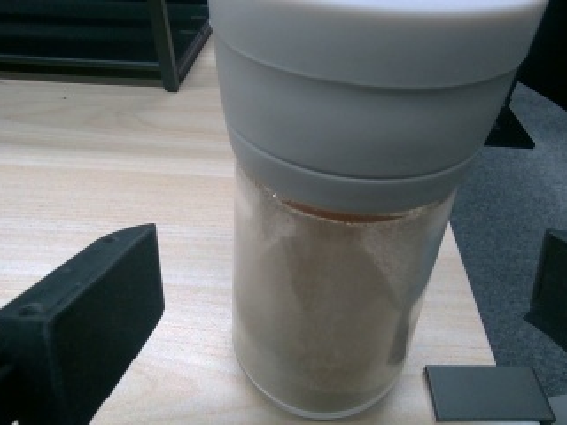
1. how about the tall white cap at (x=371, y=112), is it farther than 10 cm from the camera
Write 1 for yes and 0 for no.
0
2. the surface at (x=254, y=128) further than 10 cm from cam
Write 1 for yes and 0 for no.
0
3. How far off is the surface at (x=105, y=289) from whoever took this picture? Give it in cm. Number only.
6.8
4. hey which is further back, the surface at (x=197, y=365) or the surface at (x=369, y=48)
surface at (x=197, y=365)
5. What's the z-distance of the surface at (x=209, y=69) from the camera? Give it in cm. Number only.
32.3
